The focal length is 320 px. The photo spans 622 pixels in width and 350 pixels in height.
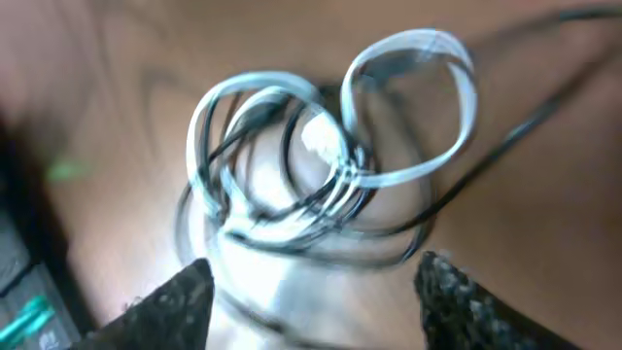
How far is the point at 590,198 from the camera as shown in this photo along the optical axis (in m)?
0.168

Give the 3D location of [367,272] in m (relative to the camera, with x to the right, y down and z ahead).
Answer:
(0.038, 0.064, 0.202)

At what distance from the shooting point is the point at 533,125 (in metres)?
0.177

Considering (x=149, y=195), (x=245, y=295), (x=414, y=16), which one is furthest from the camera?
(x=149, y=195)

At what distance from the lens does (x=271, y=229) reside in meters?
0.222

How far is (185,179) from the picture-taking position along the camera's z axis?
0.805ft

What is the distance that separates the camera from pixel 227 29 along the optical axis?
23.8cm

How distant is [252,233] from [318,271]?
54 mm

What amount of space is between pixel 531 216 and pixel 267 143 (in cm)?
16.8

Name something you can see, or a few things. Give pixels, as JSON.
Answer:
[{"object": "cables", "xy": [291, 185]}]

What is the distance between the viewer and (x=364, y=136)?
0.672 feet

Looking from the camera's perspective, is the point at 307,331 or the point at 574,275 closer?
the point at 574,275

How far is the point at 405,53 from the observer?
0.652 feet

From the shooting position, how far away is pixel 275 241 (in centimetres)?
22.1

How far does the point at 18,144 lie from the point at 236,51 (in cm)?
24.8

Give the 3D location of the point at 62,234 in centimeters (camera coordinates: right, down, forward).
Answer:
(-22.3, 5.6, 28.3)

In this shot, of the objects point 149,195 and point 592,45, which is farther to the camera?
point 149,195

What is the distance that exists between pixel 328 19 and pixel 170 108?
139 millimetres
